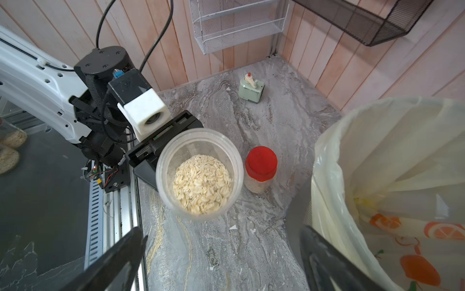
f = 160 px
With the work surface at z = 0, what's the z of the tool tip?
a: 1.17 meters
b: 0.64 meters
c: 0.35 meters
c
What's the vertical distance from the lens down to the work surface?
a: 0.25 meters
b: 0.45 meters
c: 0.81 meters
b
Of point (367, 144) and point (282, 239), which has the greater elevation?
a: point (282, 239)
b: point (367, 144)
b
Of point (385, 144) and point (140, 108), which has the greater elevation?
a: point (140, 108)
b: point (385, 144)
a
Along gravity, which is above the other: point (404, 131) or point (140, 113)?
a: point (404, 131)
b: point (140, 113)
b
